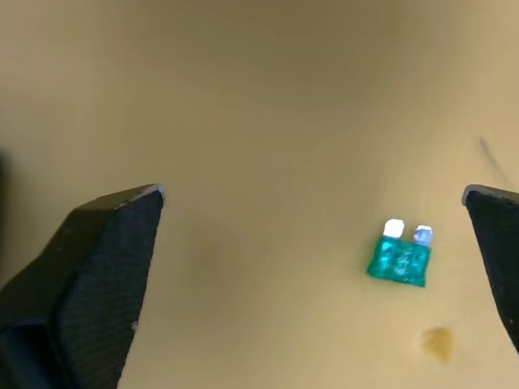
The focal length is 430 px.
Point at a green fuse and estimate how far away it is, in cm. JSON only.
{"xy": [398, 257], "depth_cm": 12.0}
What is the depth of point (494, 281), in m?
0.087
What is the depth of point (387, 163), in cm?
11.7
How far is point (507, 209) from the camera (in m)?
0.084
